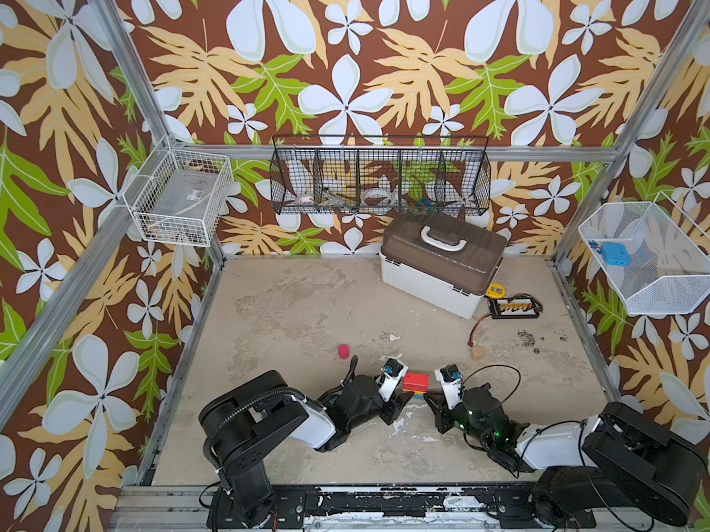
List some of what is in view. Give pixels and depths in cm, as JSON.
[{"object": "red black power cable", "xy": [470, 343], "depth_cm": 100.9}, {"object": "blue object in basket", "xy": [615, 253], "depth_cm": 87.2}, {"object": "white toolbox brown lid", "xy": [445, 262], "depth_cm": 96.4}, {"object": "black base rail", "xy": [512, 506], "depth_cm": 75.5}, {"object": "black wire basket", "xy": [316, 174], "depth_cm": 98.0}, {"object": "yellow tape measure", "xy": [496, 290], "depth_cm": 111.2}]
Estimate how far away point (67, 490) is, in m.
0.632
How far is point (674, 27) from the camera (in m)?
0.753
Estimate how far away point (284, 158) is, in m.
0.938
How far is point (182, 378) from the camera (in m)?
0.991
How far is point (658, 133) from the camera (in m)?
0.840
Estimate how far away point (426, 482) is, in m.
0.807
